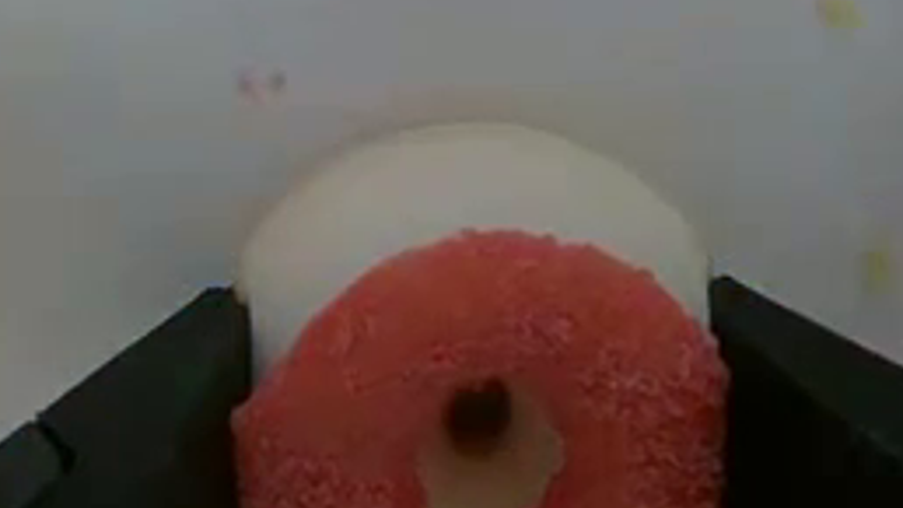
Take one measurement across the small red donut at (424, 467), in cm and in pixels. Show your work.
Real size: about 3.6 cm
Edges: (238, 464), (718, 473)
Apparent size = sqrt((718 - 238)^2 + (473 - 464)^2) = 480 px
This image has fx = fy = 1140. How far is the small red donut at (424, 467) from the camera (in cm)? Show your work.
Depth = focal length * real size / apparent size = 1140 * 3.6 / 480 = 8.6 cm
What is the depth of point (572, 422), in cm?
8.4
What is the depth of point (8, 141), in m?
0.104
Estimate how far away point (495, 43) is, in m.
0.103
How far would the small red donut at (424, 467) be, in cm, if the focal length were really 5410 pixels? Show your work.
Depth = focal length * real size / apparent size = 5410 * 3.6 / 480 = 40.6 cm
